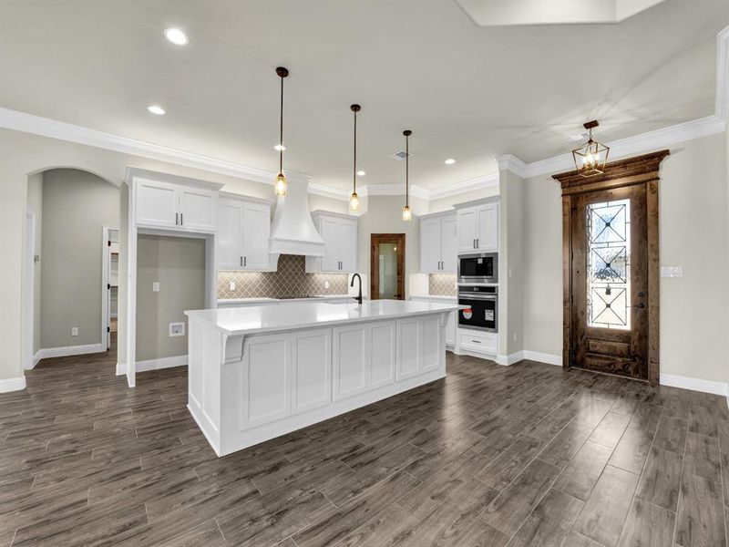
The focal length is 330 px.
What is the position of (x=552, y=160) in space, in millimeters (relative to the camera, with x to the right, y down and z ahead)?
(2856, -1708, 4957)

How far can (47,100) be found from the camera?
3385 millimetres

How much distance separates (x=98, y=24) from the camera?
93.8 inches

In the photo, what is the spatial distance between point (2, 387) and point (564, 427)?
572 centimetres

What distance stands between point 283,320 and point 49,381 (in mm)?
3629

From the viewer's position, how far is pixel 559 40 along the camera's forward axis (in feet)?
8.23

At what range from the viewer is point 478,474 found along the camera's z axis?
2.18 meters

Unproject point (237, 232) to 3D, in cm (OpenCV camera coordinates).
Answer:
(-196, -64, 502)

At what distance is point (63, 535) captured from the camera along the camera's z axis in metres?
1.64

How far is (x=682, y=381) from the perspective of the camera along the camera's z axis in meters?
3.87

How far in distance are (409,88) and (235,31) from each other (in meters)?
1.59

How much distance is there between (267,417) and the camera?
2.57 meters

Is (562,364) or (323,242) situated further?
(323,242)

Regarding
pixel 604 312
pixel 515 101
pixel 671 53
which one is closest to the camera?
pixel 671 53

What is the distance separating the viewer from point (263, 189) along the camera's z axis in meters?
5.64

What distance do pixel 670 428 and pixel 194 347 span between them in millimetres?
4276

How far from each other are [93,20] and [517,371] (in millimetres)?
5629

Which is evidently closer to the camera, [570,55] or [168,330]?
[570,55]

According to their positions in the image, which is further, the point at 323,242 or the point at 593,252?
the point at 323,242

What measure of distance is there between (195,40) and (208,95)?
811 millimetres

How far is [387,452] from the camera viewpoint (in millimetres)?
2447

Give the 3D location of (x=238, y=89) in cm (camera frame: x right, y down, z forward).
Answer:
(-124, -180, 321)

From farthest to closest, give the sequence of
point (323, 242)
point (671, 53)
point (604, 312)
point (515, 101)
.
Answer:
point (323, 242) → point (604, 312) → point (515, 101) → point (671, 53)
